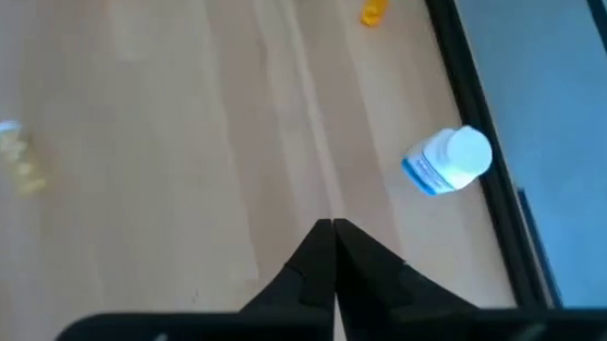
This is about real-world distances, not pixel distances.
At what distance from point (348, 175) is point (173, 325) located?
319 millimetres

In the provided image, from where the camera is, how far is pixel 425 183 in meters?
0.330

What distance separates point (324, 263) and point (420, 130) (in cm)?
31.8

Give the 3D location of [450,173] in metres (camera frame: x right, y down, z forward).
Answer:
(0.119, 0.003, 0.286)

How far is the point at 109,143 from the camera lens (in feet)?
1.076

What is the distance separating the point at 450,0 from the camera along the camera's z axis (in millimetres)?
372

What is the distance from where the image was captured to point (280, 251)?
1.071 ft

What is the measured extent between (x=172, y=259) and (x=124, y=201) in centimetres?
7.1

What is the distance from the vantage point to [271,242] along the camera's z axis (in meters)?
0.327

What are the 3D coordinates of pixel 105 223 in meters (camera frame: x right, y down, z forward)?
(-0.181, 0.049, 0.314)

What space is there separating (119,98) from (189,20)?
0.350 feet

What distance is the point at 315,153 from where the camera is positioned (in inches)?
13.73

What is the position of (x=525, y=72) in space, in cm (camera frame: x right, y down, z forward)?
(78.5, -34.6, 125.4)

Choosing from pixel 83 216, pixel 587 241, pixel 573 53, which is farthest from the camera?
pixel 573 53

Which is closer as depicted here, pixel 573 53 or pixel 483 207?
pixel 483 207

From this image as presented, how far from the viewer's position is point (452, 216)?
1.150 feet

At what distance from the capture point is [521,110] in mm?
1228

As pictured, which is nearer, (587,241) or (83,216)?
(83,216)

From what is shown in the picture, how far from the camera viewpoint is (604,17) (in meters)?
1.334

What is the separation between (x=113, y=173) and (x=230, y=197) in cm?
11.1

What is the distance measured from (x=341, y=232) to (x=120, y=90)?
1.058 ft

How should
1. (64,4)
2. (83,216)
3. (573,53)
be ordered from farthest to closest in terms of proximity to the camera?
1. (573,53)
2. (64,4)
3. (83,216)
